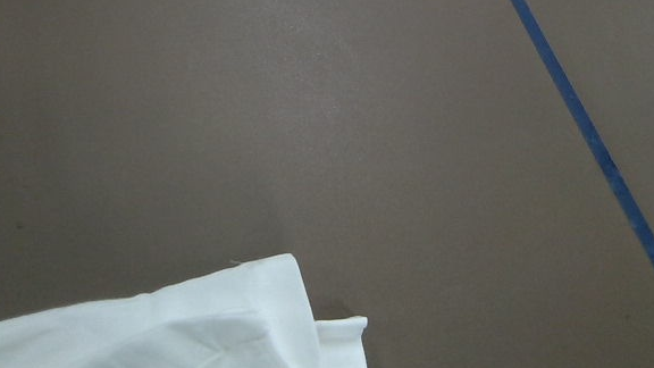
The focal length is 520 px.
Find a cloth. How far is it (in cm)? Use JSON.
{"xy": [234, 327], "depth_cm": 25.3}
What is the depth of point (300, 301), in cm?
25.5
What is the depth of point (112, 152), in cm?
28.7
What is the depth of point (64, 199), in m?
0.273
